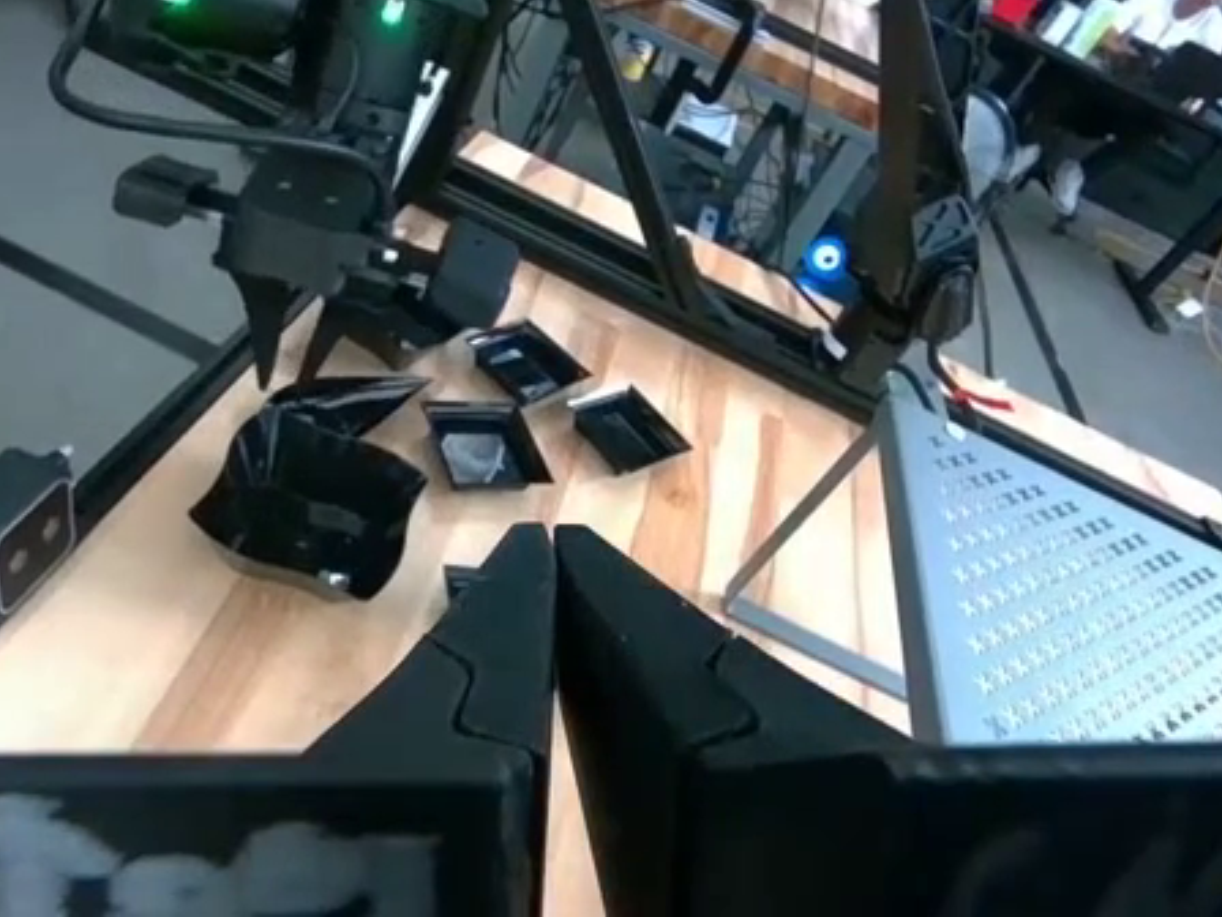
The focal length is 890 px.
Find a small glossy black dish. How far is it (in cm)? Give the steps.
Pixel: (486, 451)
Edges: (435, 446), (535, 446)
Size in pixels = 535 − 435 = 100 px
True size ≈ 5.7 cm
Distance from the camera = focal length × true size / size in pixels = 890 × 5.7 / 100 = 50.7 cm
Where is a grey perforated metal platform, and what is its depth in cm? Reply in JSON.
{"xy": [1095, 629], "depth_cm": 30.9}
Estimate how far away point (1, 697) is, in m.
0.314
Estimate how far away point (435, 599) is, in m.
0.414
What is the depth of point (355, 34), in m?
0.366
